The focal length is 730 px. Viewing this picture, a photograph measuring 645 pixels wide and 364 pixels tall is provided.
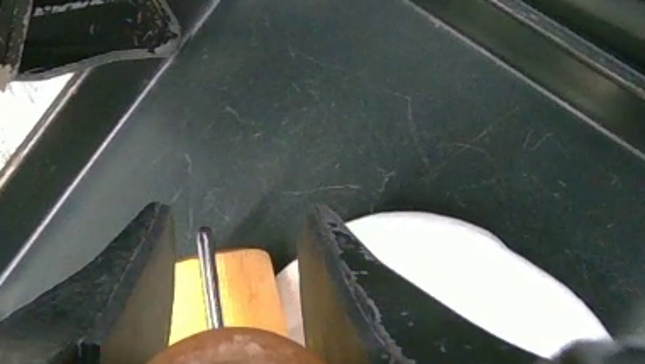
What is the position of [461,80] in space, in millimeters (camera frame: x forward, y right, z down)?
(247, 45, -34)

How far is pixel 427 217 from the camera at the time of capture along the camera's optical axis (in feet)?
0.77

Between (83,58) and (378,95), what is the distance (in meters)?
0.10

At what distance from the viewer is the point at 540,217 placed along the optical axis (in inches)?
9.20

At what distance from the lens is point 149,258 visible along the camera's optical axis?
111 mm

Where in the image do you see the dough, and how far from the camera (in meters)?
(463, 283), 0.226 meters

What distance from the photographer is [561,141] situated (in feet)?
0.77

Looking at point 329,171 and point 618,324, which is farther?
point 329,171

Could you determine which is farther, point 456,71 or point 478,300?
point 456,71

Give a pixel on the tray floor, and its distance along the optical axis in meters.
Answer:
(463, 55), 0.248 meters

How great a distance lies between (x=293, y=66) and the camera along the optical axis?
26.7 centimetres

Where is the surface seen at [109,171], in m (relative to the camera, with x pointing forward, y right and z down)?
(0.284, -0.085, -0.004)

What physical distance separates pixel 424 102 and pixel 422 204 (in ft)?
0.11

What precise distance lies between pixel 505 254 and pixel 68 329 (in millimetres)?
167

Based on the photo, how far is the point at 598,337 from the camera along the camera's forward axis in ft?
0.71

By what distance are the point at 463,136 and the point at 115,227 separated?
0.440 ft

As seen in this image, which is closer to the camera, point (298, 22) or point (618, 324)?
point (618, 324)

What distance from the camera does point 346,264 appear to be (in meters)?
0.11

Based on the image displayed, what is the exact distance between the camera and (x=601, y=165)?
23.0 centimetres
